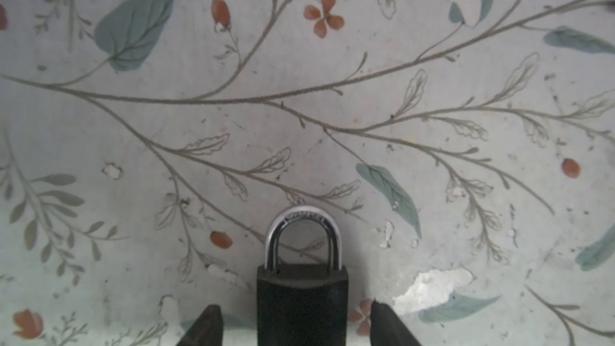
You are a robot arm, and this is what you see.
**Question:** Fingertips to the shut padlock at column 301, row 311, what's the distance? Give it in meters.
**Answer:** It measures 0.005 m.

